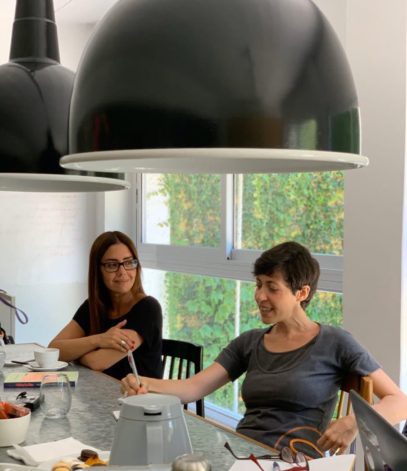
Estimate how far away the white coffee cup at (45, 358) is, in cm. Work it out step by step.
Edges: (34, 357), (59, 357)
Actual span ≈ 9.4 cm
Apparent span = 59 - 34 = 25 px
Focal length ≈ 630 px
Depth = focal length × actual span / apparent span = 630 × 9.4 / 25 = 236.9 cm
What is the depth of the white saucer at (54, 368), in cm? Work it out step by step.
Edges: (25, 366), (68, 366)
Actual span ≈ 16.0 cm
Apparent span = 68 - 25 = 43 px
Depth = focal length × actual span / apparent span = 630 × 16.0 / 43 = 234.4 cm
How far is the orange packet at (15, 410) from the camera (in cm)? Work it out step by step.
Edges: (0, 408), (29, 411)
Actual span ≈ 7.1 cm
Apparent span = √((29 - 0)² + (411 - 408)²) = 29 px
Depth = focal length × actual span / apparent span = 630 × 7.1 / 29 = 154.2 cm
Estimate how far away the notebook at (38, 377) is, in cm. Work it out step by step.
Edges: (4, 380), (78, 379)
Actual span ≈ 24.9 cm
Apparent span = √((78 - 4)² + (380 - 379)²) = 74 px
Depth = focal length × actual span / apparent span = 630 × 24.9 / 74 = 212.0 cm
